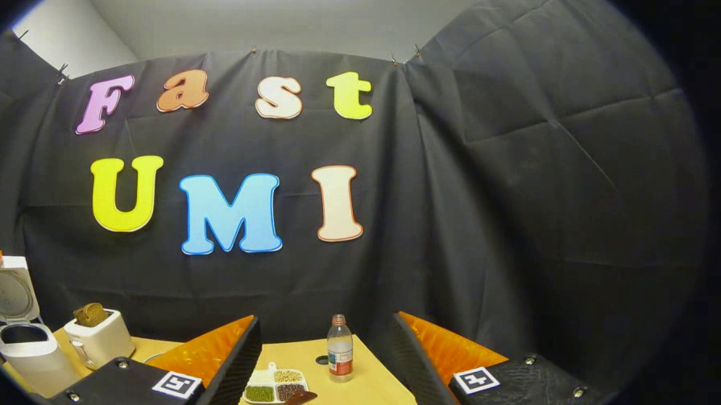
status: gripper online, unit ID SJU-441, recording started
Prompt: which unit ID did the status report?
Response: The unit ID is SJU-441.

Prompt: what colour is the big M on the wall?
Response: The M is blue.

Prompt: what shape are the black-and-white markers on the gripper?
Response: They're square.

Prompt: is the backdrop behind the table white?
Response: No, it's black.

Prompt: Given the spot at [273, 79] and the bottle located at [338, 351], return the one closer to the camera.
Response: The bottle located at [338, 351].

